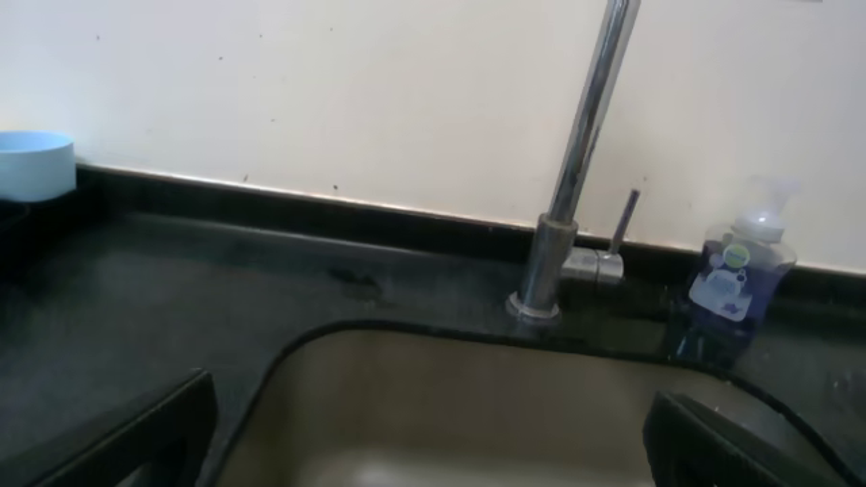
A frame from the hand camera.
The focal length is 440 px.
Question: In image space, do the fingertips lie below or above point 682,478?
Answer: above

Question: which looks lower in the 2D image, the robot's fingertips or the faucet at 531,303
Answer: the robot's fingertips

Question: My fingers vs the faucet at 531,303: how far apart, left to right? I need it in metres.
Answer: 0.081 m right

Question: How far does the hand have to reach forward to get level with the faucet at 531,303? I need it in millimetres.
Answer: ~281 mm

